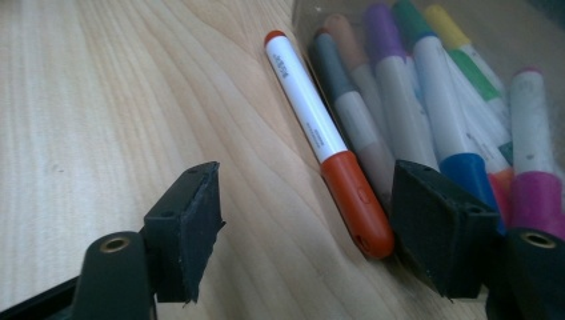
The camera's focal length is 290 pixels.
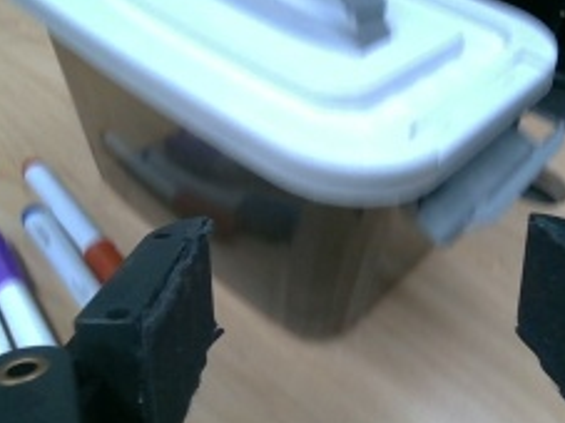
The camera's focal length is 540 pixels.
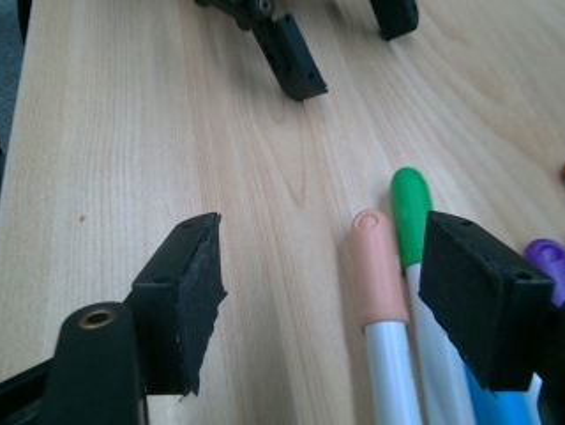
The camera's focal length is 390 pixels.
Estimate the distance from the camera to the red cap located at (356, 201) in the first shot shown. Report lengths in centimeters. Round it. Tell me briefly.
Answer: 12 cm from the camera.
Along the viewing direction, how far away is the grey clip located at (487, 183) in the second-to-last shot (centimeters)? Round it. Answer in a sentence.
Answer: I'd estimate 21 cm.
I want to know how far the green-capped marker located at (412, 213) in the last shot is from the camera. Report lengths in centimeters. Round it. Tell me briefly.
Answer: About 16 cm from the camera.
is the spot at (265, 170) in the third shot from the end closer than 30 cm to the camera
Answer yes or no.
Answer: Yes.
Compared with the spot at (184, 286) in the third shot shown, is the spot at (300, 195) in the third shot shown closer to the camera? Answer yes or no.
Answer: No.
